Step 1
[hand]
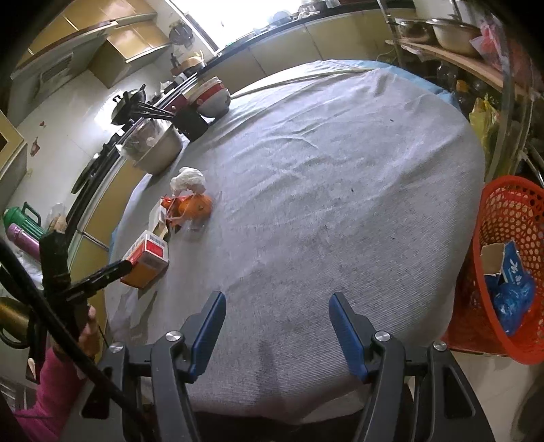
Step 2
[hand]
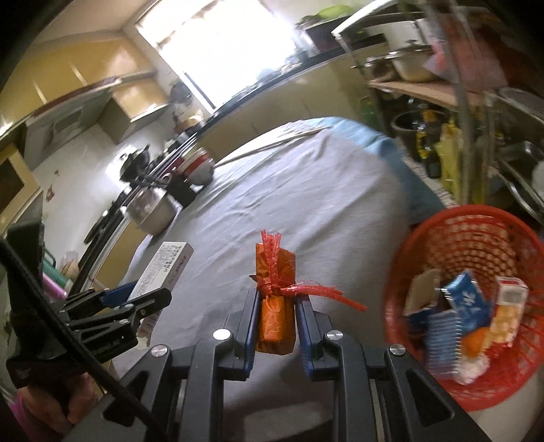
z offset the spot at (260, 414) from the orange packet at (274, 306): 0.05 metres
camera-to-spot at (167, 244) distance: 0.22 metres
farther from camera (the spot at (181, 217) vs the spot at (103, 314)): the spot at (181, 217)
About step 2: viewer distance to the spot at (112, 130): 1.19 metres
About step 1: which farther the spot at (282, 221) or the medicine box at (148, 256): the medicine box at (148, 256)
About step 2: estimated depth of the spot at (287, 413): 0.15 metres
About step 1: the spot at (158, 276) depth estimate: 0.28 metres
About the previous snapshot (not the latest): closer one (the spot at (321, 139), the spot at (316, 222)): the spot at (316, 222)
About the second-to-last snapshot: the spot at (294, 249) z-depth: 0.19 metres
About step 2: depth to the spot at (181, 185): 0.62 metres
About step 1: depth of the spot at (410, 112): 0.19 metres
